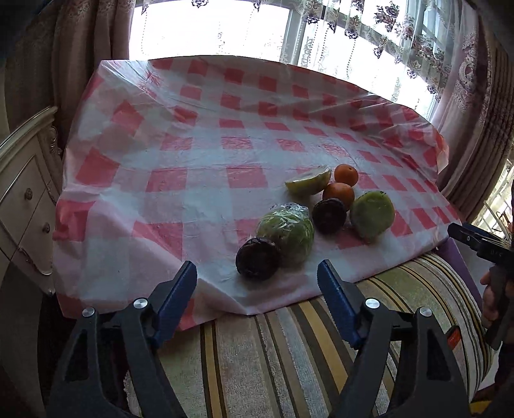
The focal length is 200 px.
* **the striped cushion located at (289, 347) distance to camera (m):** 0.125
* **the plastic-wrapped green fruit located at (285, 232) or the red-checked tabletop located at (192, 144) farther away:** red-checked tabletop
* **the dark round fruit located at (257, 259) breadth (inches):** 1.5
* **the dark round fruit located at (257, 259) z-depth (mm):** 164
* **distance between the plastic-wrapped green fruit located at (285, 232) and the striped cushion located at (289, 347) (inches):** 3.9
